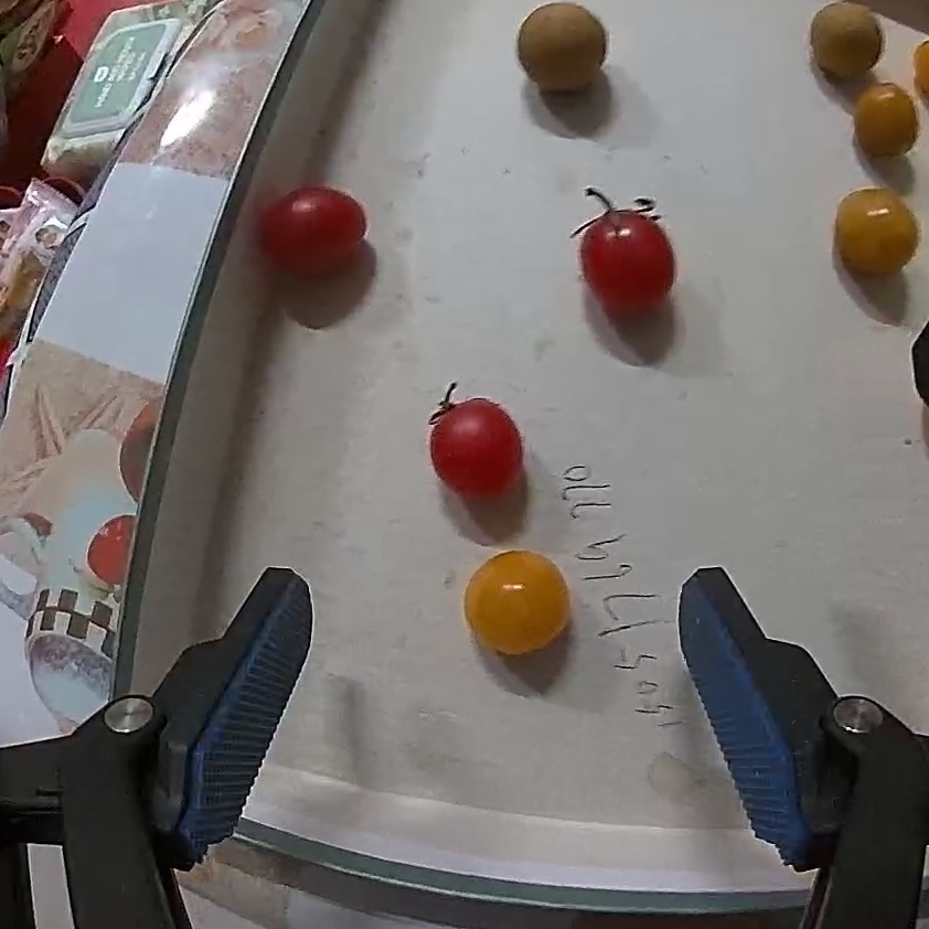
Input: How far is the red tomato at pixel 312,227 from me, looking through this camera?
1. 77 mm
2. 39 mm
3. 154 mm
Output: 3. 154 mm
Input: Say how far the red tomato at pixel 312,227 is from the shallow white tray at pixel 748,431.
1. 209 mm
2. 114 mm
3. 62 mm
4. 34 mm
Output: 2. 114 mm
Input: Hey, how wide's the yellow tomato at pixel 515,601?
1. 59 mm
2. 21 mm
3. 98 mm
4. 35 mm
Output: 2. 21 mm
